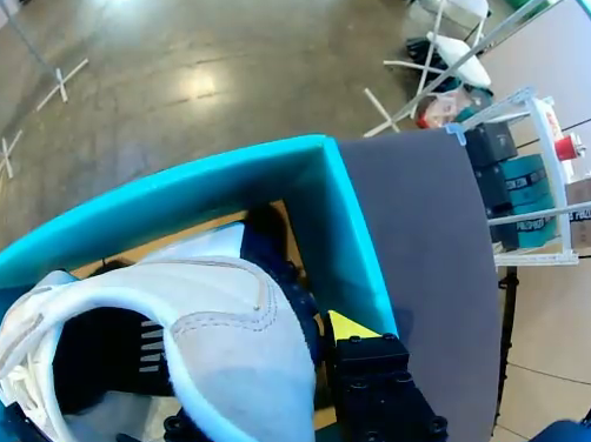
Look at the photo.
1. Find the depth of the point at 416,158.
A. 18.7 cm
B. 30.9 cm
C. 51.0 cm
B.
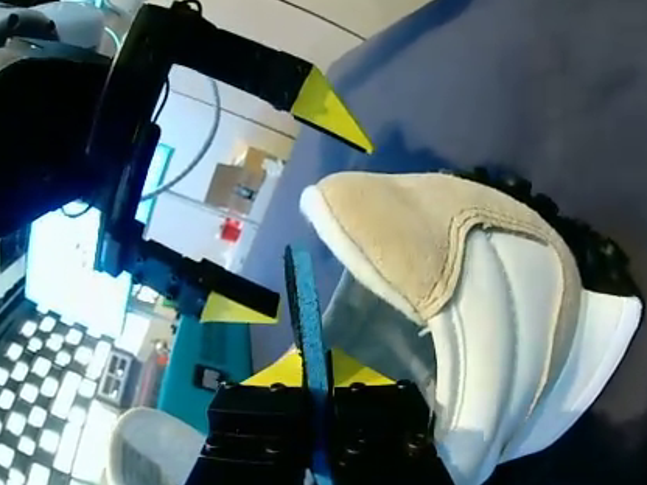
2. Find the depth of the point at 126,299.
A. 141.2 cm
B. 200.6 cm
A.
